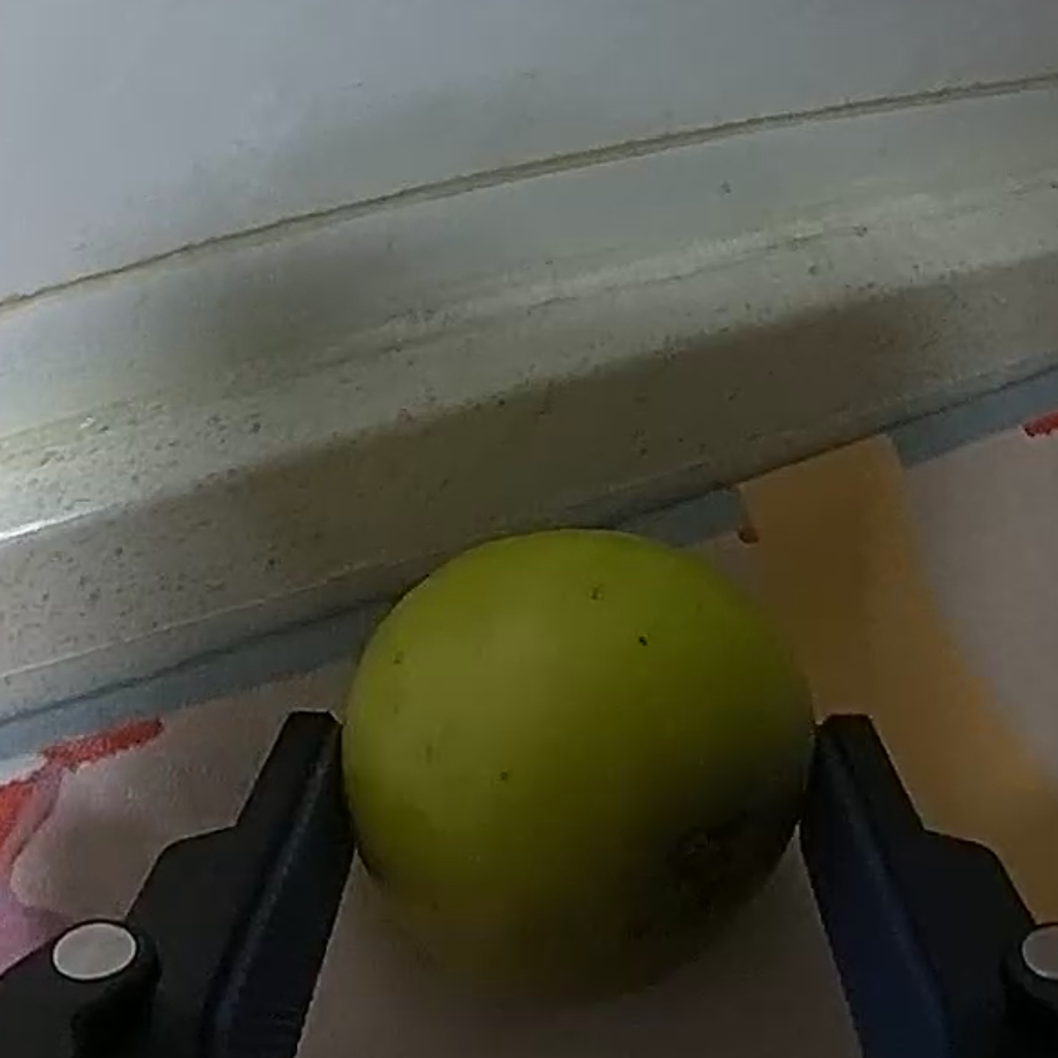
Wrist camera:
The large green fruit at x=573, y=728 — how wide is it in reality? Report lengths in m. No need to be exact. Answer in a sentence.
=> A gripper closing on the large green fruit at x=573, y=728 needs an opening of about 0.04 m.
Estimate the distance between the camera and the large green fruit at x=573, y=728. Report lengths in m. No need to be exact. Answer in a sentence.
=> The large green fruit at x=573, y=728 appears at a camera distance of 0.10 m.
